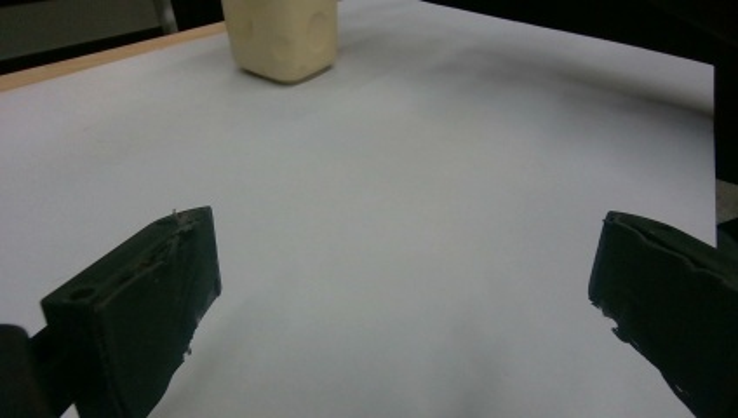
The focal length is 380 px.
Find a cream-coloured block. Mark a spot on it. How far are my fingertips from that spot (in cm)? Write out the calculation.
Where the fingertips would meet: at (401, 234), depth ≈ 11.4 cm
Cream-coloured block: at (282, 30), depth ≈ 31.2 cm
Ahead = object depth − fingertip depth = 31.2 − 11.4 = 19.8 cm
Right of the fingertips ≈ -8.1 cm
Down from the fingertips ≈ -15.6 cm
Distance = √(ahead² + right² + down²) = √(19.8² + (-8.1)² + (-15.6)²) = 26.5 cm
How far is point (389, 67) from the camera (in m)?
0.394
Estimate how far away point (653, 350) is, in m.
0.071
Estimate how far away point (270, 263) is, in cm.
19.0
